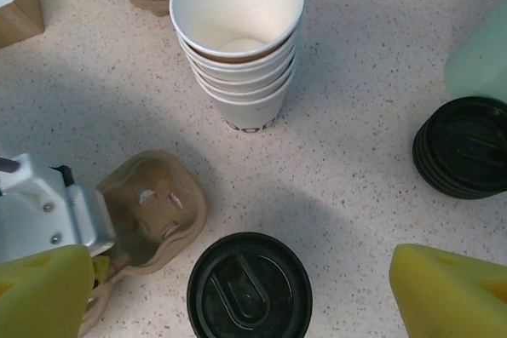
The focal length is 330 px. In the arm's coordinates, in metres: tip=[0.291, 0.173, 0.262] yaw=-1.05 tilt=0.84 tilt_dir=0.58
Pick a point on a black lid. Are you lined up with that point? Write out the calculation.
Black lid: pixel (248, 290)
Spot straight below the gripper: (255, 264)
Gap right in the picture ~ -0.006 m
Gap up in the picture ~ -0.016 m
Picture right, in the arm's axes = (cos(yaw), sin(yaw)) = (cos(-1.05), sin(-1.05)) = (0.498, -0.867)
Picture up, in the arm's axes = (-sin(yaw), cos(yaw)) = (0.867, 0.498)
Move = gap right * picture right + gap up * picture up = -0.006 * (0.498, -0.867) + (-0.016) * (0.867, 0.498) = (-0.017, -0.003) m
Goal = tip + move = (0.291, 0.173) + (-0.017, -0.003) = (0.274, 0.170) m
Distance to move = sqrt((-0.017)**2 + (-0.003)**2) = 0.017 m
Lined up (within 0.02 m)? 0.017 < 0.02, so yes
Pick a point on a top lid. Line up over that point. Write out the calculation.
Top lid: pixel (468, 127)
Spot straight below the gripper: (255, 264)
Gap right in the picture ~ 0.204 m
Gap up in the picture ~ 0.120 m
Picture right, in the arm's axes = (cos(yaw), sin(yaw)) = (cos(-1.05), sin(-1.05)) = (0.498, -0.867)
Picture up, in the arm's axes = (-sin(yaw), cos(yaw)) = (0.867, 0.498)
Move = gap right * picture right + gap up * picture up = 0.204 * (0.498, -0.867) + 0.120 * (0.867, 0.498) = (0.206, -0.117) m
Goal = tip + move = (0.291, 0.173) + (0.206, -0.117) = (0.497, 0.056) m
Distance to move = sqrt(0.206**2 + (-0.117)**2) = 0.237 m
Already lined up (within 0.02 m)? 0.237 >= 0.02, so no
